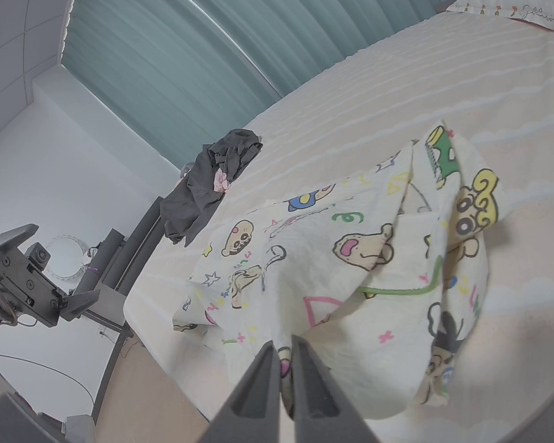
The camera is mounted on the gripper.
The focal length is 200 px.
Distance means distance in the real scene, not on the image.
the point at x=151, y=157 → the point at x=177, y=119 length	2.2 feet
the point at x=152, y=350 observed depth	1.0 feet
the point at x=123, y=98–the point at x=152, y=350 distance	8.7 feet
the point at x=103, y=303 depth estimate	5.2 feet
depth of the point at x=177, y=119	6.1 feet
3D distance between the point at x=131, y=88 and the point at x=102, y=226	5.1 feet
depth of the point at x=123, y=98	5.7 feet
closest to lens, the point at x=151, y=157 or the point at x=131, y=88	The point at x=131, y=88
